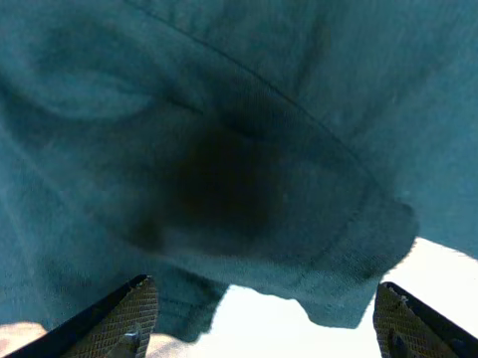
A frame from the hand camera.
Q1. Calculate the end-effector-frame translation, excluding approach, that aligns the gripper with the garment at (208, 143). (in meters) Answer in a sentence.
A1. Adjust 0.024 m to the left and 0.027 m up.

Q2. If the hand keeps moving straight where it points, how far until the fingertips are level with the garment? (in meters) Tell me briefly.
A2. 0.056 m or so.

